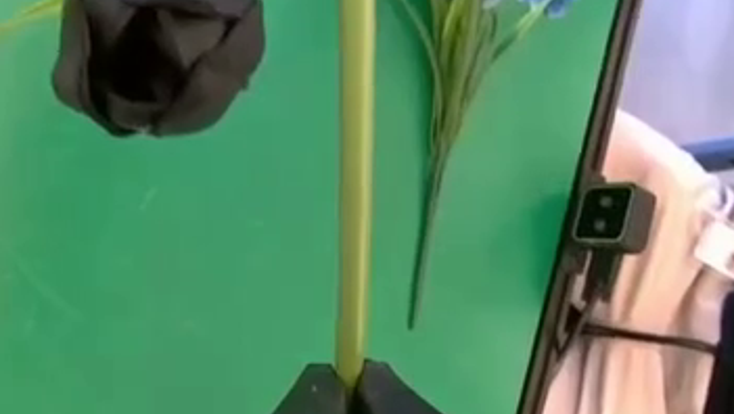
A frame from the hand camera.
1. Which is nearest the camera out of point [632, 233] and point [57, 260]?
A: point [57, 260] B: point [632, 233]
A
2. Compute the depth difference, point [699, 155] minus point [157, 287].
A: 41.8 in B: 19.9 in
B
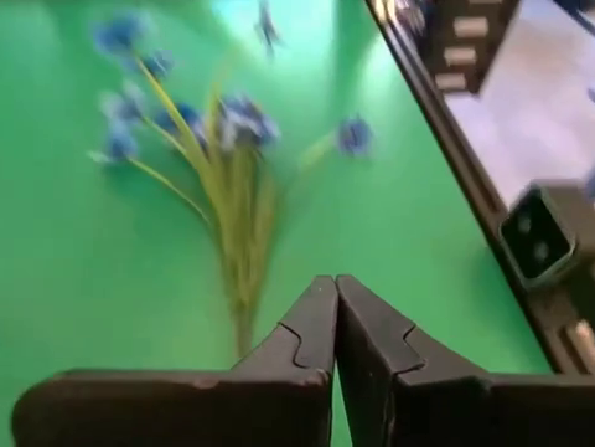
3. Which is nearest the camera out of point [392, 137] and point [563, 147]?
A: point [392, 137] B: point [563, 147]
A
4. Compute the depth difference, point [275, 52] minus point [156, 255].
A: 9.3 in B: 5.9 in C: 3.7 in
B
